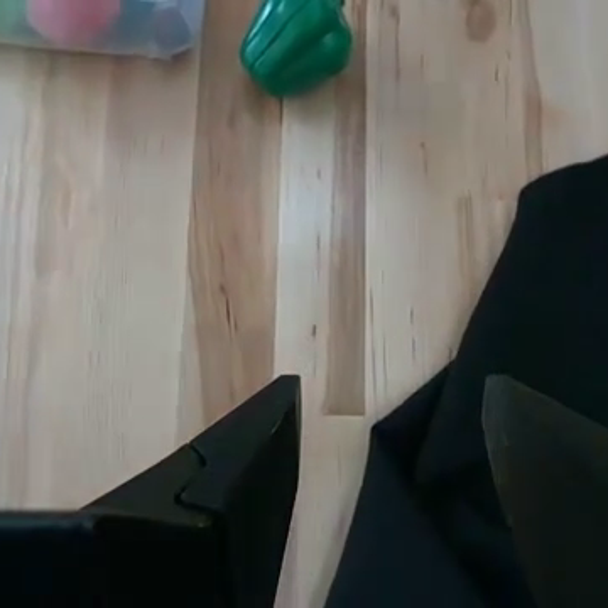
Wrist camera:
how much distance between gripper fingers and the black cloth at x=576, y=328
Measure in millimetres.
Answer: 191
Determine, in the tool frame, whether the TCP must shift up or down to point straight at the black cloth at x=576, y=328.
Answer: down
